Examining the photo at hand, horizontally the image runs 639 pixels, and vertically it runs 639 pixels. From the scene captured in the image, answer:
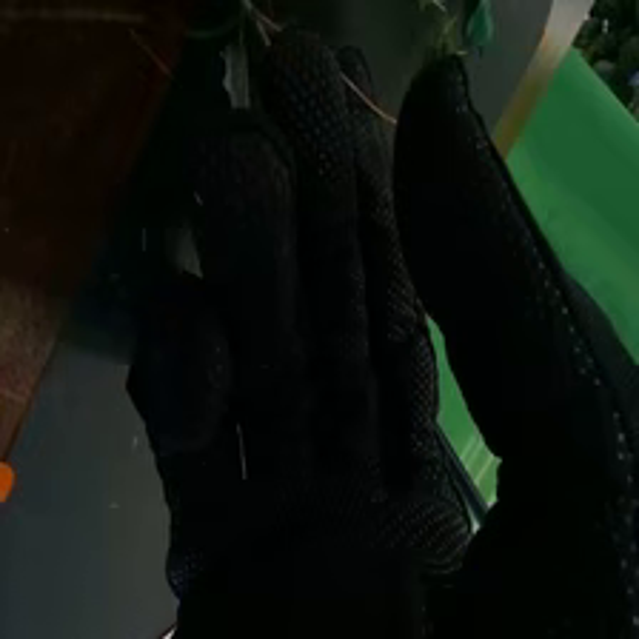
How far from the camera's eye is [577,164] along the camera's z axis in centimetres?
108.7

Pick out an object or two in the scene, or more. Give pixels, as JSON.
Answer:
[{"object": "thin stem", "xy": [369, 101]}]

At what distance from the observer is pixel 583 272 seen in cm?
106.5

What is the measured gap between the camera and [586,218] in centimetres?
106.9

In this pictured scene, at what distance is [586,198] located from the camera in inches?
42.22
